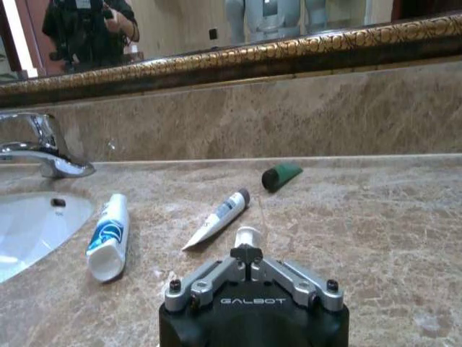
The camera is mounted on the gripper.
**Question:** The blue-ended white tube located at (108,236) and the dark-capped tube located at (216,217): distance? Roughly is fine.
**Answer:** 12 cm

**Question:** Would you say the blue-ended white tube located at (108,236) or the dark-capped tube located at (216,217) is farther from the camera?
**Answer:** the dark-capped tube

**Question:** What does the dark-capped tube located at (216,217) measure lengthwise? Roughly is fine.
**Answer:** 11 cm

